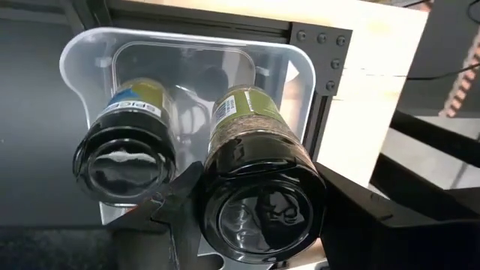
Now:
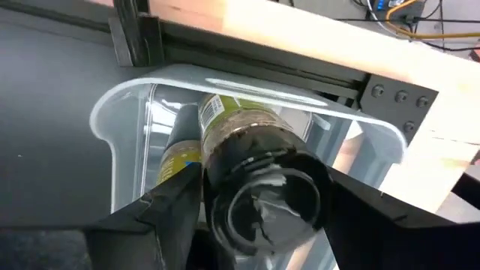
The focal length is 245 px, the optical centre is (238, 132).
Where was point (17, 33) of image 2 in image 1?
out of view
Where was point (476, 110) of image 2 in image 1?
[394, 46]
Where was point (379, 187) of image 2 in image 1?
[325, 122]
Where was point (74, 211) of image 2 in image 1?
[63, 185]
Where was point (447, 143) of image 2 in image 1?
[377, 78]
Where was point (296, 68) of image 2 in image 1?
[230, 26]
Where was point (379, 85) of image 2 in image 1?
[301, 31]
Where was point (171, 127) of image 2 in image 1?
hidden
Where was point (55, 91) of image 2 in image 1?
[25, 75]
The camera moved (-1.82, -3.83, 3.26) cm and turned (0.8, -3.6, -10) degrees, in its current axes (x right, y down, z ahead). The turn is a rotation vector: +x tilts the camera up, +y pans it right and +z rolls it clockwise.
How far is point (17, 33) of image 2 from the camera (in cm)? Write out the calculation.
Same point in image 1: out of view, so can't triangulate
Depth ~ 13.8 cm
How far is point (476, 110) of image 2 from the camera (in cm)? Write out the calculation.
Same point in image 1: (394, 46)
Lens distortion: small
With the camera's turn undone = (394, 46) rotated by (-0.8, 3.6, 10) degrees = (429, 77)
Shift in x = 429 - 476 = -47 px
Pixels from centre = 429 - 238 = 191 px
Depth = (focal length * move right - pixels from centre * move ahead) / shift = (245 * (-1.82) - 191 * 3.26) / (-47) = (-445.9 - 622.66) / (-47) = -1068.56 / (-47) = 22.7 cm
